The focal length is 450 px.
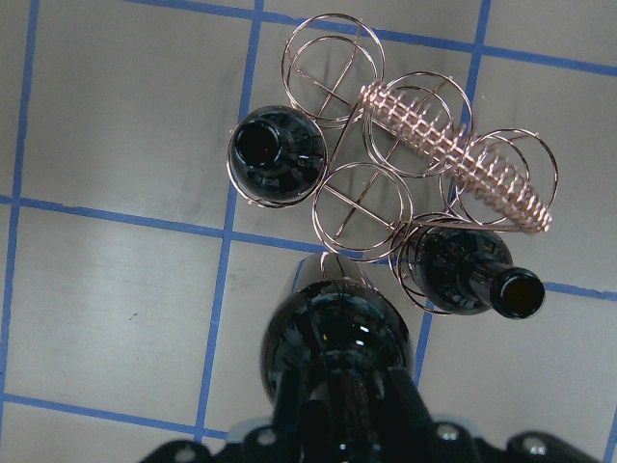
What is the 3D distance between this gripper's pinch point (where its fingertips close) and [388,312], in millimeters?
51

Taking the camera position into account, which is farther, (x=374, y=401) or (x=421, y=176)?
(x=421, y=176)

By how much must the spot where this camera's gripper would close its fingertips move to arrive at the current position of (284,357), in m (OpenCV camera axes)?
(-0.023, -0.005, 0.029)

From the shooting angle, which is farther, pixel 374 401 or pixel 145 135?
pixel 145 135

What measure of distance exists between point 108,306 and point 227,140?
236 millimetres

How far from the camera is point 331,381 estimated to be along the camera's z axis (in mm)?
143

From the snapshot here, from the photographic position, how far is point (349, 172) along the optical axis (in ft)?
1.601

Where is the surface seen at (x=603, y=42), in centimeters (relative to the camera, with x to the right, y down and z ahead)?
(30.3, -19.5, 46.3)

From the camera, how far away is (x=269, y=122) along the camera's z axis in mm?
234

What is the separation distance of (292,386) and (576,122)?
473 mm

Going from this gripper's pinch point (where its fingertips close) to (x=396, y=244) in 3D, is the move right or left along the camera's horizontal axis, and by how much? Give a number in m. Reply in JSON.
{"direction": "right", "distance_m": 0.080}

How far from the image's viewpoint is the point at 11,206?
1.660 feet

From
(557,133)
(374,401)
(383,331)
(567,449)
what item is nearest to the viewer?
(567,449)

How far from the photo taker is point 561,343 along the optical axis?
19.74 inches

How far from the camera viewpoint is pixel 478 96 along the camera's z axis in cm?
47.4

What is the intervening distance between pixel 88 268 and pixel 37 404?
0.183m

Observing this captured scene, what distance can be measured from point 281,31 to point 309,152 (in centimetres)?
22.1

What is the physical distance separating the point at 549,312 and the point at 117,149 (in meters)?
0.515

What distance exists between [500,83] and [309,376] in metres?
0.428

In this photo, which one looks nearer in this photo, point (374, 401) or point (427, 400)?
point (374, 401)

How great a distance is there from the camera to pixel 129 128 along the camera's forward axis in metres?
0.491

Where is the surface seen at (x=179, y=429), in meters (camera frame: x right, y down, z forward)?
(-0.160, 0.239, 0.529)

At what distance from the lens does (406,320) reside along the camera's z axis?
1.654 feet

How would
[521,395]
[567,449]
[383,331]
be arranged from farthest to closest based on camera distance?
[521,395] → [383,331] → [567,449]

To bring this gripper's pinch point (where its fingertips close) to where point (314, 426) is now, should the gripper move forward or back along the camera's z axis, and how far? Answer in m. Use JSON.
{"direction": "back", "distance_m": 0.043}

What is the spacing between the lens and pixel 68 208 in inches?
19.84

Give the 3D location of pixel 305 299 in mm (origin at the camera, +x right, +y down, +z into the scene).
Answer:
(-4, 32, 199)
